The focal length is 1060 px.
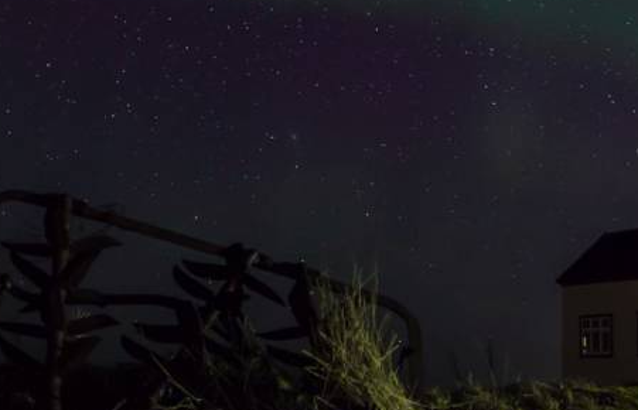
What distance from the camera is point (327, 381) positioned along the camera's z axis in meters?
2.45

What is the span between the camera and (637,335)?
25127 mm

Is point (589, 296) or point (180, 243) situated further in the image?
point (589, 296)

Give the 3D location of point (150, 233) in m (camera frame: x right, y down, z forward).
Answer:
(-0.41, 0.07, 2.62)

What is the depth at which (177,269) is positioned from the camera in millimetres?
2604

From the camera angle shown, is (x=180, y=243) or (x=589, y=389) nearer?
(x=180, y=243)

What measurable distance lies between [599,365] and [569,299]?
6.93 feet

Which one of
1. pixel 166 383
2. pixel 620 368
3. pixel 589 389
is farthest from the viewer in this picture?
pixel 620 368

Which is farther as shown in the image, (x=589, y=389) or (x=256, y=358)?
(x=589, y=389)

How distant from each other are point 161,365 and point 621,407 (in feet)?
6.59

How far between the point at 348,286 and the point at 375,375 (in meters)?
0.34

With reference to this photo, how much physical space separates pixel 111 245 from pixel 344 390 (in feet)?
2.15

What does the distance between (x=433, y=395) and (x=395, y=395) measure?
31.1 inches

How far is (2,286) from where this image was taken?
8.75 feet

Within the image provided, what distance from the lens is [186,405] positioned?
246cm

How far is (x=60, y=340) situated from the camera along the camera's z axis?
2440 mm

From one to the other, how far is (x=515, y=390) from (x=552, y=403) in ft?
0.44

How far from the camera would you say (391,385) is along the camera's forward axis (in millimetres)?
2497

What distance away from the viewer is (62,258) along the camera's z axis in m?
2.51

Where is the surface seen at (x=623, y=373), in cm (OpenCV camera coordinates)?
(747, 415, 2589)

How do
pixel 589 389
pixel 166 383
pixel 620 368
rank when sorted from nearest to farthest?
1. pixel 166 383
2. pixel 589 389
3. pixel 620 368

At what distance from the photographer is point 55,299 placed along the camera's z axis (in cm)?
245

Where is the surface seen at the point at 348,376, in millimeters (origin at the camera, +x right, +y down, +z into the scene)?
(69, 401, 2483)
